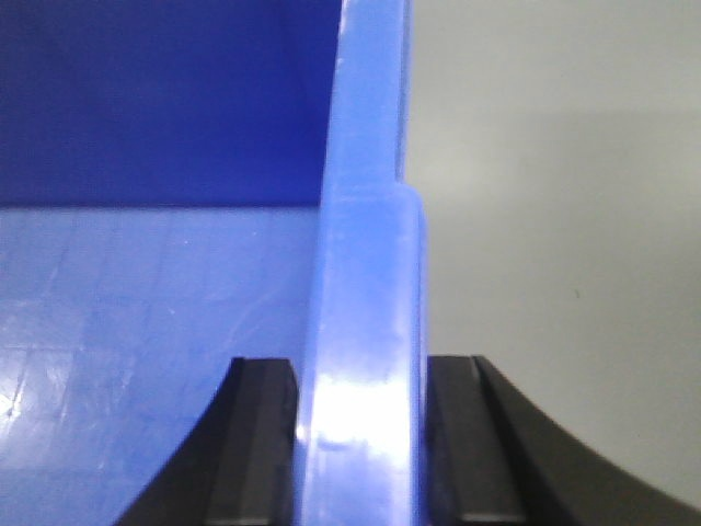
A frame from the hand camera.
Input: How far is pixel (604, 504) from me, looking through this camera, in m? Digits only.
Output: 0.066
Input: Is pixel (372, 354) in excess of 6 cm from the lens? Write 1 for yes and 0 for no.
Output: 1
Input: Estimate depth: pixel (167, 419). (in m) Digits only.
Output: 0.268
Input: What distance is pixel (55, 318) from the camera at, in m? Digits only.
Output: 0.300
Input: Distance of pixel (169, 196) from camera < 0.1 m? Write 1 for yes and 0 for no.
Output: 0
